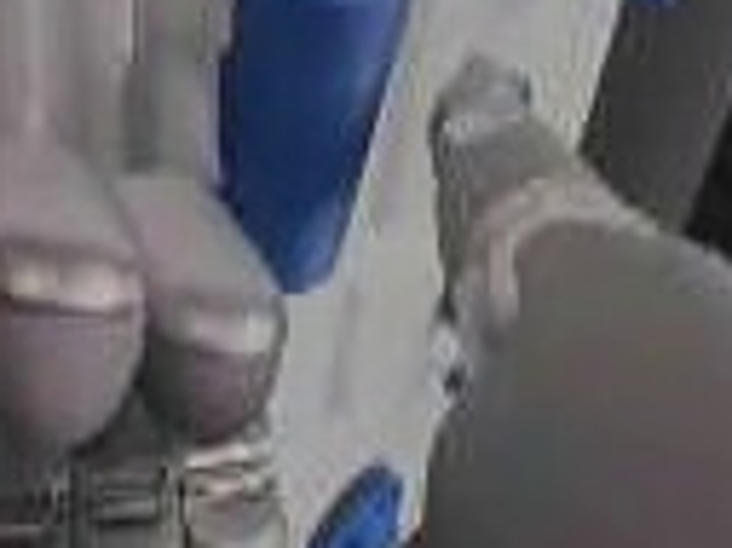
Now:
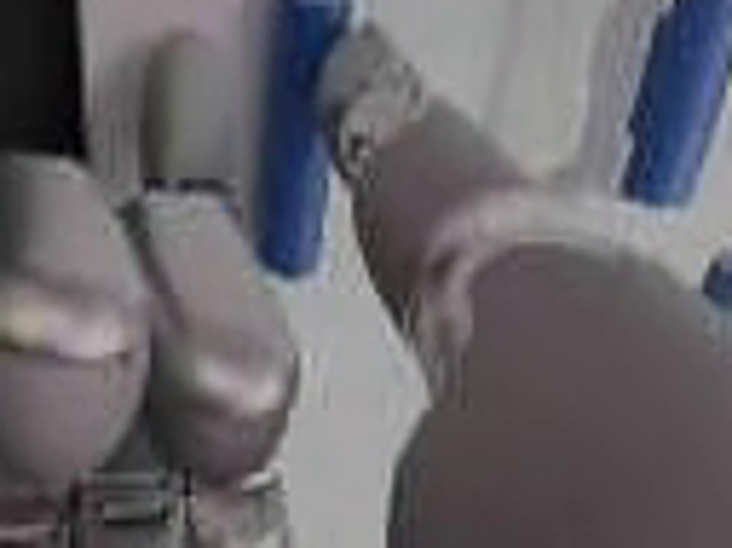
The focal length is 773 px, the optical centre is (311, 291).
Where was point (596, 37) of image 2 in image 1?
[150, 71]
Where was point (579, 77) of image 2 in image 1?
[133, 132]
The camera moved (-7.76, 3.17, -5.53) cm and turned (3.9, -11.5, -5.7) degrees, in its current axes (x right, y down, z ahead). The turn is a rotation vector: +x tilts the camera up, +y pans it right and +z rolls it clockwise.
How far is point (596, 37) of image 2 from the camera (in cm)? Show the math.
In image 1: (150, 71)
Lens distortion: too large to triangulate
Depth by eye ≈ 20.2 cm
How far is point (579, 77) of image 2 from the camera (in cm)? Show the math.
In image 1: (133, 132)
Lens distortion: too large to triangulate
Depth by eye ≈ 20.7 cm
